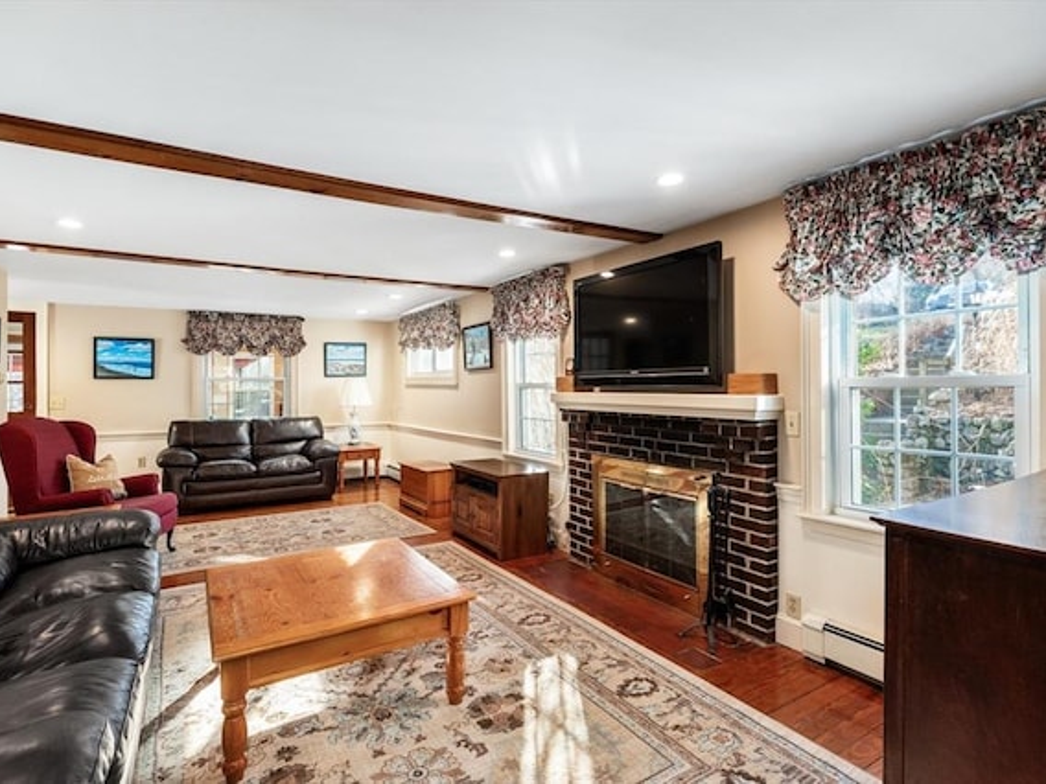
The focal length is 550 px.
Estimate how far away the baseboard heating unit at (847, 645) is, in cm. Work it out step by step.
Edge pixels: (800, 632), (883, 664)
Actual span ≈ 38.9 cm
Span in the image = √((883 - 800)² + (664 - 632)²) = 89 px
Distance from the camera = focal length · actual span / span in the image = 550 · 38.9 / 89 = 240.4 cm
